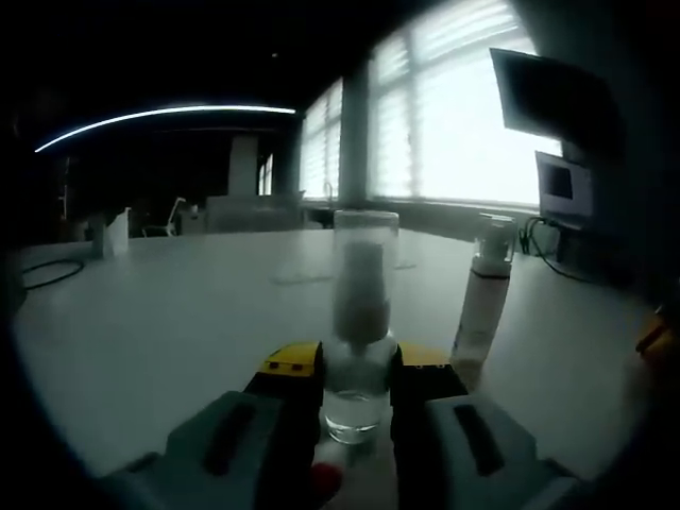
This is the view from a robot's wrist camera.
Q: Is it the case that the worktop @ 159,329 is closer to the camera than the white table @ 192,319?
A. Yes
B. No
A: A
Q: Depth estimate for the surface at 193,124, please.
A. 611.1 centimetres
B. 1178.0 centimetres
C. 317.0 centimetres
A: C
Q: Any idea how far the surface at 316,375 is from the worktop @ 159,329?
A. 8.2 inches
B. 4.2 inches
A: A
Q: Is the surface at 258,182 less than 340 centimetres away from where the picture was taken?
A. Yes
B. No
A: B
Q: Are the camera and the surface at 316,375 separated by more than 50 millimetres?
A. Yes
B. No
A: A
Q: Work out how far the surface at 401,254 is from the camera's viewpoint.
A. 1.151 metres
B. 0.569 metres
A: B
